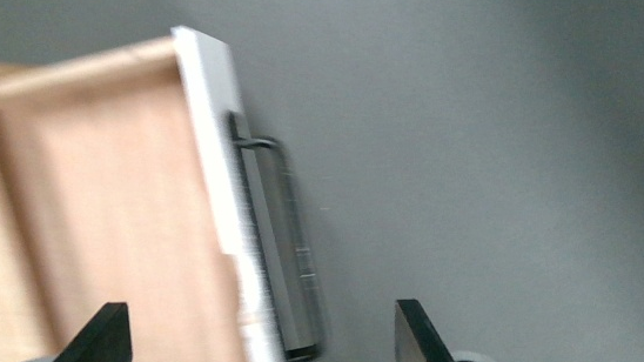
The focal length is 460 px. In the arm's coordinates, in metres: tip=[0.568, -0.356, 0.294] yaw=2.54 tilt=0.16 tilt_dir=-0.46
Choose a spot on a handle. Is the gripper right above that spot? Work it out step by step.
Handle: pixel (303, 354)
Where the gripper would land: (329, 186)
Error right in the picture ≈ -0.007 m
Error up in the picture ≈ -0.089 m
Picture right, in the arm's axes = (cos(yaw), sin(yaw)) = (cos(2.54), sin(2.54)) = (-0.824, 0.566)
Picture up, in the arm's axes = (-sin(yaw), cos(yaw)) = (-0.566, -0.824)
Move = error right × picture right + error up × picture up = -0.007 × (-0.824, 0.566) + (-0.089) × (-0.566, -0.824) = (0.056, 0.069) m
Target = tip + move = (0.568, -0.356) + (0.056, 0.069) = (0.624, -0.287) m
Distance to move = √(0.056² + 0.069²) = 0.089 m
Lined up (within 0.02 m)? 0.089 ≥ 0.02, so no
